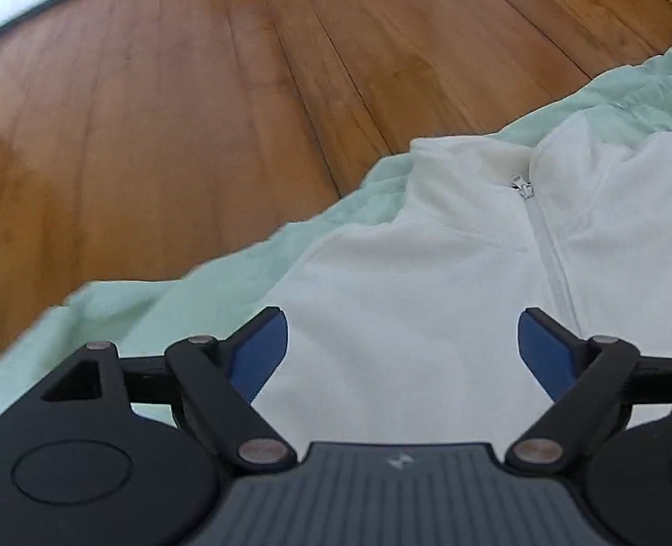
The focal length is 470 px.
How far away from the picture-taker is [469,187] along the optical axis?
401 mm

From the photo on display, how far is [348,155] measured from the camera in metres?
0.516

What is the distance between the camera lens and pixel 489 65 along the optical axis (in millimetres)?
536

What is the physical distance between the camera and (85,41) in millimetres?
801

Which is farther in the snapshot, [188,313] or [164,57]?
[164,57]

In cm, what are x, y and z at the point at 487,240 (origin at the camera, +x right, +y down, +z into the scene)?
(12.8, -2.6, 38.2)

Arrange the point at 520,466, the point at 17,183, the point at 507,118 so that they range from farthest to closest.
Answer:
the point at 17,183 → the point at 507,118 → the point at 520,466

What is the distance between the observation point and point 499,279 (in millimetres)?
368

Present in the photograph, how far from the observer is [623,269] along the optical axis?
0.352 meters

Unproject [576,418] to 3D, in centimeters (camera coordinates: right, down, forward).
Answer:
(4.0, 2.6, 7.0)

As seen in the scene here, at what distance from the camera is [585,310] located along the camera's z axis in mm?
344

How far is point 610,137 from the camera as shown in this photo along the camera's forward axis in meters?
0.407

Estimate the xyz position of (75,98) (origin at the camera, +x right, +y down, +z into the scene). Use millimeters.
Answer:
(-480, -292, 703)

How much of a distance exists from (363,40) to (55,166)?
516mm

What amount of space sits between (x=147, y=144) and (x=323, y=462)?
62.6cm

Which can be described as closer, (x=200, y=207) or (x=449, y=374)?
(x=449, y=374)

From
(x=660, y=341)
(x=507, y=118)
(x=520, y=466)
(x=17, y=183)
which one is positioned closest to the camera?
(x=520, y=466)

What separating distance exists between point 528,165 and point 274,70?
15.19 inches

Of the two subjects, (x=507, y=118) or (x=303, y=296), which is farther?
(x=507, y=118)

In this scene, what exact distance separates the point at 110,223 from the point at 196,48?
13.06 inches

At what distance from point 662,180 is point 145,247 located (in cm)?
57.3

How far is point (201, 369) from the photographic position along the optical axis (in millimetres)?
86
